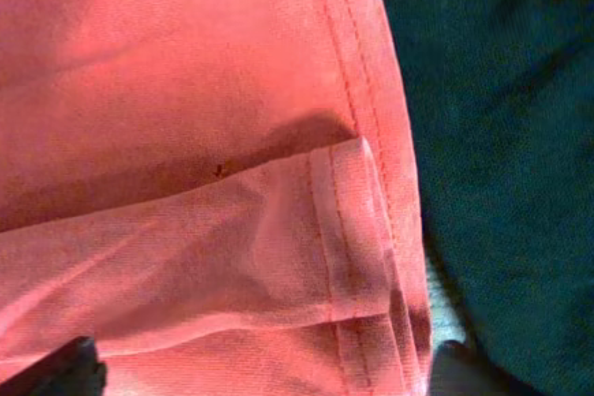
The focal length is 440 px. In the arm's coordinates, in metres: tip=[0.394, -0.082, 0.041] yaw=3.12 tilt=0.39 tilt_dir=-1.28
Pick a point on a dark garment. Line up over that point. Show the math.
Dark garment: pixel (552, 43)
Where the gripper would land: (277, 319)
Gap right in the image ≈ 0.073 m
Gap up in the image ≈ 0.077 m
Image right, in the arm's axes = (cos(yaw), sin(yaw)) = (cos(3.12), sin(3.12)) = (-1.000, 0.022)
Image up, in the arm's axes = (-sin(yaw), cos(yaw)) = (-0.022, -1.000)
Move = gap right * image right + gap up * image up = 0.073 * (-1.000, 0.022) + 0.077 * (-0.022, -1.000) = (-0.075, -0.075) m
Target = tip + move = (0.394, -0.082) + (-0.075, -0.075) = (0.319, -0.157) m
Length of the move = sqrt((-0.075)^2 + (-0.075)^2) = 0.106 m
Lined up already (within 0.02 m)? 0.106 >= 0.02, so no
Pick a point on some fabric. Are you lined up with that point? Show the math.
Fabric: pixel (124, 179)
Where the gripper would land: (277, 319)
Gap right in the image ≈ -0.052 m
Gap up in the image ≈ 0.037 m
Image right, in the arm's axes = (cos(yaw), sin(yaw)) = (cos(3.12), sin(3.12)) = (-1.000, 0.022)
Image up, in the arm's axes = (-sin(yaw), cos(yaw)) = (-0.022, -1.000)
Move = gap right * image right + gap up * image up = -0.052 * (-1.000, 0.022) + 0.037 * (-0.022, -1.000) = (0.051, -0.038) m
Target = tip + move = (0.394, -0.082) + (0.051, -0.038) = (0.445, -0.120) m
Length of the move = sqrt(0.051^2 + (-0.038)^2) = 0.064 m
Lined up (within 0.02 m)? 0.064 >= 0.02, so no
